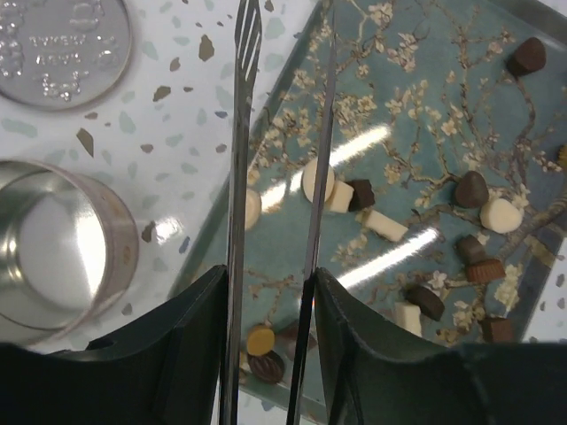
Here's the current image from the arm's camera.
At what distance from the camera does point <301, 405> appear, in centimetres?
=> 30.0 centimetres
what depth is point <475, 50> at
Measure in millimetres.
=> 338 millimetres
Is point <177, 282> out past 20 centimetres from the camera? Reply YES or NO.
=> YES
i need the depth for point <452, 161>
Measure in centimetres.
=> 32.8 centimetres
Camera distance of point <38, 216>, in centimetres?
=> 29.5 centimetres
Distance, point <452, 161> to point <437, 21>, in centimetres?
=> 13.9 centimetres
